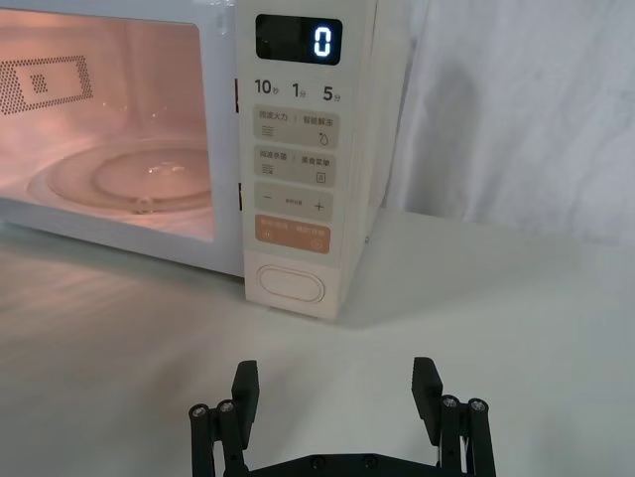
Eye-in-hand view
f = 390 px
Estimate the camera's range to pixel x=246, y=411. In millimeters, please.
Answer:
149 millimeters
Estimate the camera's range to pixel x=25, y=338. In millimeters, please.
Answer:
303 millimeters
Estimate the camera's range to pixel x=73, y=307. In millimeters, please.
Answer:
336 millimeters
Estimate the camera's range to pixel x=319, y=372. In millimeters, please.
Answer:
295 millimeters
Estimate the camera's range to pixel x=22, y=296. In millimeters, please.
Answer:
344 millimeters
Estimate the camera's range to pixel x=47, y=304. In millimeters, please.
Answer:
337 millimeters
